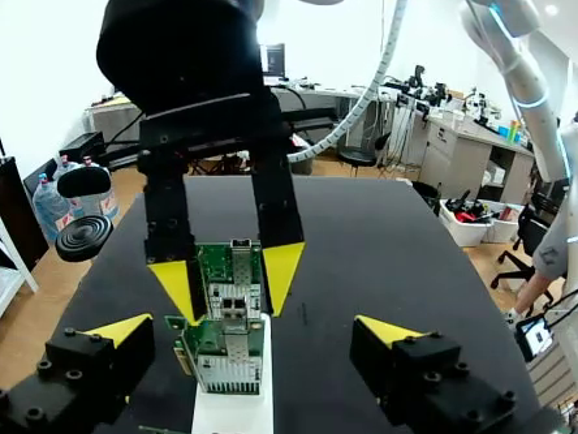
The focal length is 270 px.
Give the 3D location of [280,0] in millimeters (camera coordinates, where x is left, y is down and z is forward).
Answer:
(-2, -2182, 2138)

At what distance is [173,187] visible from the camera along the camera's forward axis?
0.447ft

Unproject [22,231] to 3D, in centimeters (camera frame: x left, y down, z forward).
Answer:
(164.7, 8.7, 110.0)

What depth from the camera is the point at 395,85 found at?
2.196m

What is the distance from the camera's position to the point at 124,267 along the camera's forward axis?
377 mm

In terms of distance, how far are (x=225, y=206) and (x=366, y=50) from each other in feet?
9.241

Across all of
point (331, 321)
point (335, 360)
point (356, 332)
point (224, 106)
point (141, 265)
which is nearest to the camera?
point (356, 332)

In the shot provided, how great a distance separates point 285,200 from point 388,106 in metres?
2.641

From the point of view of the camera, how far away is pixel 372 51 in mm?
2501

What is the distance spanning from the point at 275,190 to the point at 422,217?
0.526 metres

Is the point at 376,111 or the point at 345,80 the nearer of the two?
the point at 376,111

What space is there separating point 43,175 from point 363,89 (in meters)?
2.896

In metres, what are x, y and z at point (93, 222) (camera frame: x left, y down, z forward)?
(0.936, 0.024, 1.074)

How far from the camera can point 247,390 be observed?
0.227 m

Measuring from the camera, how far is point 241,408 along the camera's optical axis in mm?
227

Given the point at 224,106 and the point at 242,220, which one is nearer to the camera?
the point at 224,106

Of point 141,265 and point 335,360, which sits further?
point 141,265

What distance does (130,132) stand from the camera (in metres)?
2.809

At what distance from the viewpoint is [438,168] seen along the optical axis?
182.6cm

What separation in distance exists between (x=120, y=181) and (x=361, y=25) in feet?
9.775

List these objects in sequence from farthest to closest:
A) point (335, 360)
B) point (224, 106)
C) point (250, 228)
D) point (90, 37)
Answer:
point (90, 37) > point (250, 228) > point (335, 360) > point (224, 106)

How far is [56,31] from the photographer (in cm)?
131.4

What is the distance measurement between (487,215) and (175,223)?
7.077ft
